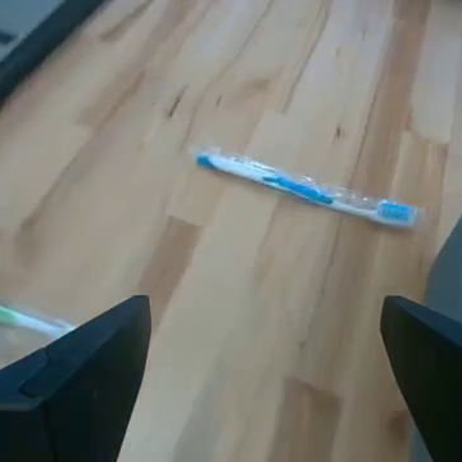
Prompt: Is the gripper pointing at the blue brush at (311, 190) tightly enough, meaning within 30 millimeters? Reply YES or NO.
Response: NO

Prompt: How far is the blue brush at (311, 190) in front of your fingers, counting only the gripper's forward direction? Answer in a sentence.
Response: Looking down the gripper's axis, the fingertips are behind the blue brush at (311, 190) by 244 millimeters.

